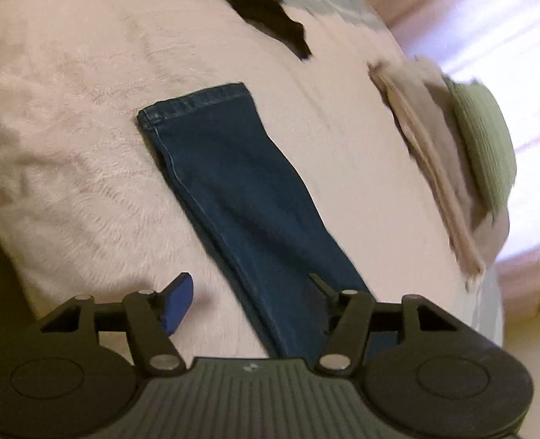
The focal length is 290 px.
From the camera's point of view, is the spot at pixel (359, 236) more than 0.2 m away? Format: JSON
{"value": true}
